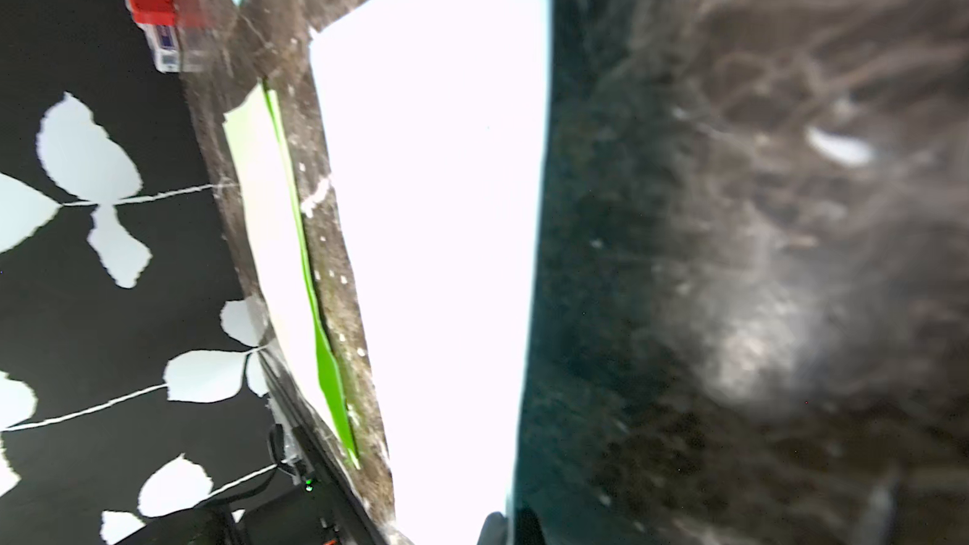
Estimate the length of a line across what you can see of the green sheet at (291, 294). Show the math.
True size ≈ 21.1 cm
Opposite edges: (246, 97), (319, 414)
Size in the image = √((319 - 246)² + (414 - 97)²) = 325 px
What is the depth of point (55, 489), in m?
0.481
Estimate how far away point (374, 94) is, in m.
0.121
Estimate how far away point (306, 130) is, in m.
0.176
